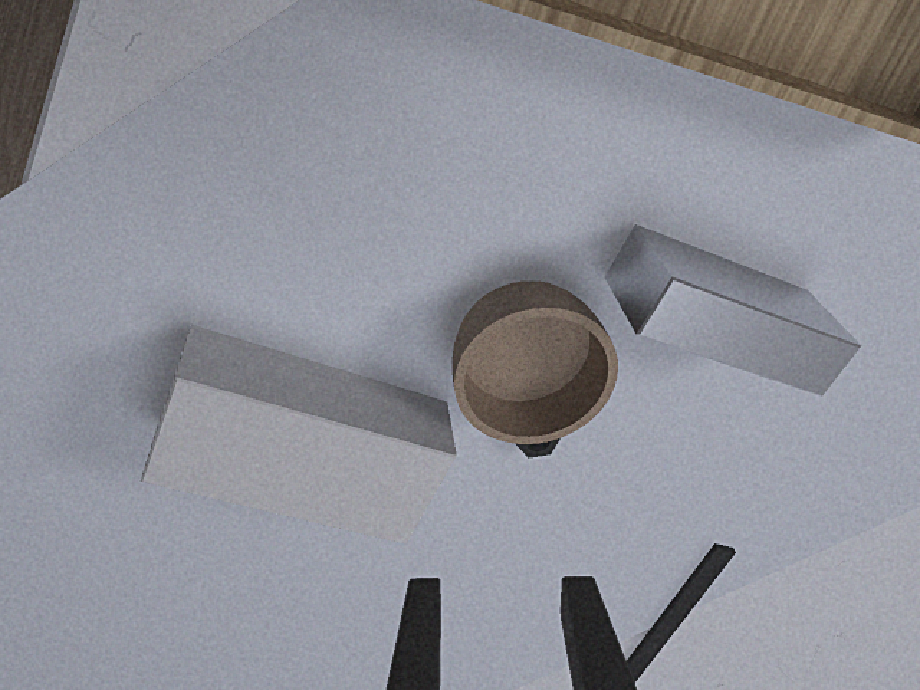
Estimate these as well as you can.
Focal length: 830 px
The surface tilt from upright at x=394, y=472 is 90 deg.
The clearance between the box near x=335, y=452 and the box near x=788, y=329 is 7.8 cm.
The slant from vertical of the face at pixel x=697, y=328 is 90 deg.
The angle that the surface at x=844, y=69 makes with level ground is 0 deg.
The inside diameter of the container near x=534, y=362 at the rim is 5.2 cm.
